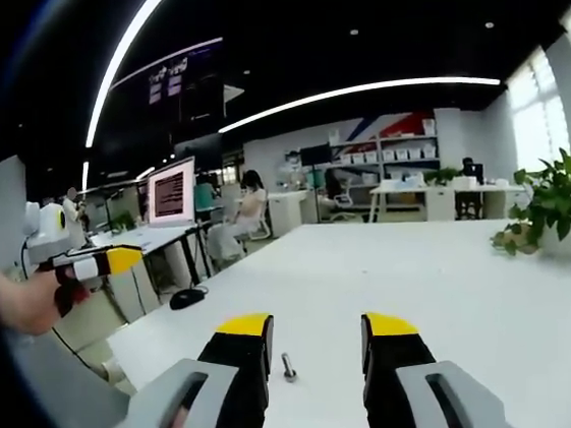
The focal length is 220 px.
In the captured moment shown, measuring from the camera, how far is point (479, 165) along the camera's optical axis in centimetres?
243.7

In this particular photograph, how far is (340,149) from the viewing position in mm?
5869

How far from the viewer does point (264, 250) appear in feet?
3.097

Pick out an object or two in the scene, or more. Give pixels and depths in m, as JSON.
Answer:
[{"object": "stud", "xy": [288, 367], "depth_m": 0.250}, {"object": "black mouse", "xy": [187, 297], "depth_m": 0.533}]

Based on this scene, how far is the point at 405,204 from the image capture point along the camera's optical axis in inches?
176.34

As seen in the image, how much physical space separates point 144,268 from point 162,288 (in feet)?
1.640

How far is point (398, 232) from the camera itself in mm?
899

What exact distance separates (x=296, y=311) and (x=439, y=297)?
33.6cm

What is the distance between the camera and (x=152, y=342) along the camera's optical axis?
1.167 ft

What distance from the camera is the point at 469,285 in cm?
36.3

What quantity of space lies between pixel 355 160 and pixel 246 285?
5.695 meters

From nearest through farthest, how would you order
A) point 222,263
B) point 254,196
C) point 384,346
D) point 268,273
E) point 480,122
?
1. point 384,346
2. point 268,273
3. point 222,263
4. point 254,196
5. point 480,122

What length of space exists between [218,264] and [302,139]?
4.888 meters

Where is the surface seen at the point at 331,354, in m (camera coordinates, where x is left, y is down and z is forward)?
(-0.071, 0.239, 0.302)

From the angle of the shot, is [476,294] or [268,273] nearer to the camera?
[476,294]

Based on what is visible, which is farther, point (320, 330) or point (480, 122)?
point (480, 122)

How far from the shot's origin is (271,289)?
1.910 ft

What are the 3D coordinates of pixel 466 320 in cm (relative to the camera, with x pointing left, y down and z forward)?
(-34.3, 20.8, 26.3)
